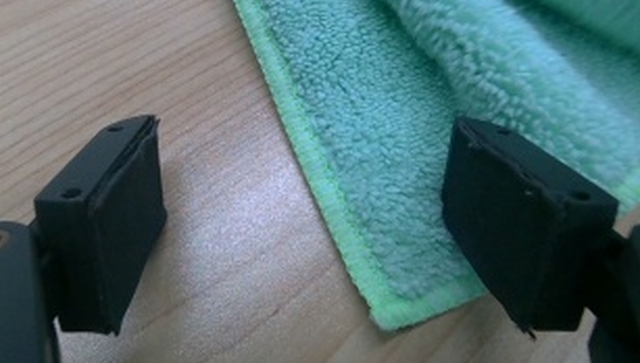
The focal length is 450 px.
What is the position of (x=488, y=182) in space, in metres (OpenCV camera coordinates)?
(0.028, 0.000, 0.080)

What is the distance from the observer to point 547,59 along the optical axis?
0.322ft

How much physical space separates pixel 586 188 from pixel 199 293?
0.074 m

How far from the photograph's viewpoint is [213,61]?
0.387ft

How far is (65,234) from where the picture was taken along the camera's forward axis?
6.2cm

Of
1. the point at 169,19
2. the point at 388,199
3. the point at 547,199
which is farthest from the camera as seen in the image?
the point at 169,19

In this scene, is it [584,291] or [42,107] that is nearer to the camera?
[584,291]

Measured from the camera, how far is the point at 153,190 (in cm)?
8.3

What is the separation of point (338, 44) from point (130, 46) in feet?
0.188

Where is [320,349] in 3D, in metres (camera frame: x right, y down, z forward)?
(0.000, 0.035, 0.096)

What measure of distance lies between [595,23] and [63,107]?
13.3 centimetres

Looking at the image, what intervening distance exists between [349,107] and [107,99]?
62mm

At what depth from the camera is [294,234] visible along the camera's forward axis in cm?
10.4

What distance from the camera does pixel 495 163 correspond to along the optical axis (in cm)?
7.8

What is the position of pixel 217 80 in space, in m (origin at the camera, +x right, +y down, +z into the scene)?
(-0.027, -0.027, 0.116)

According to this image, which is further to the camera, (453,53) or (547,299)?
(453,53)

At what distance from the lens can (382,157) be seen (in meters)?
0.098

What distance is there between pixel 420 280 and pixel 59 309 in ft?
0.233

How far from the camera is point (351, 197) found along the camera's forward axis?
0.319 feet

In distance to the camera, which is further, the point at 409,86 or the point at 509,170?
the point at 409,86

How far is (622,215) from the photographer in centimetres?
10.3

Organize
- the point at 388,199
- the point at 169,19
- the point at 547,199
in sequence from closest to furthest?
the point at 547,199 < the point at 388,199 < the point at 169,19
